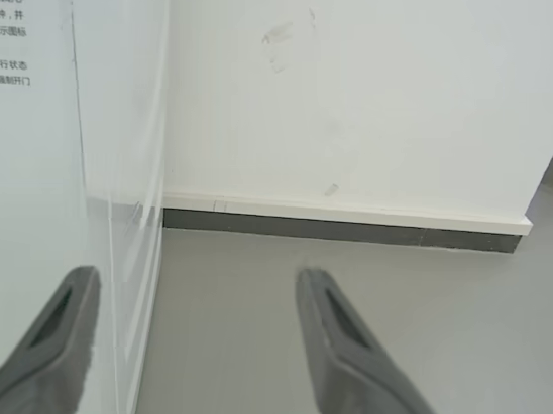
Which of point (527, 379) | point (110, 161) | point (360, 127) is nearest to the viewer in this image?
point (110, 161)

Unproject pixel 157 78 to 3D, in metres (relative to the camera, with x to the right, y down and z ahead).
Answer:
(-0.139, -0.151, 0.578)

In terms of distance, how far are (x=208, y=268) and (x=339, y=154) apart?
0.305 metres

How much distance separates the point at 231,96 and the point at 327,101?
15.8 centimetres

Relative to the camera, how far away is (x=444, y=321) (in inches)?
33.43

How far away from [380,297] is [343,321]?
2.667 feet

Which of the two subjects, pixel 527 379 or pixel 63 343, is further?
pixel 527 379

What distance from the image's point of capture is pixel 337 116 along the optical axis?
0.875m

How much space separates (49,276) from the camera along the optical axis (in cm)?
26.5

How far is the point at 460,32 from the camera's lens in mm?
820

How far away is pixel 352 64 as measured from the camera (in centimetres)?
83.4

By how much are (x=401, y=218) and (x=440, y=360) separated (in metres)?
0.282

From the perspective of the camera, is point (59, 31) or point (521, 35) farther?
point (521, 35)

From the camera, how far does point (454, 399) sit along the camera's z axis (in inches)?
28.08

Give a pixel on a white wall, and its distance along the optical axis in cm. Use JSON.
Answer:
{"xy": [352, 47], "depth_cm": 82.2}

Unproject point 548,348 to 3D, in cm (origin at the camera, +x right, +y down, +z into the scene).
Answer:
(42.1, 22.3, 83.4)

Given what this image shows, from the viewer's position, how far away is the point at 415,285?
918mm

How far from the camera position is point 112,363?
35.4 cm
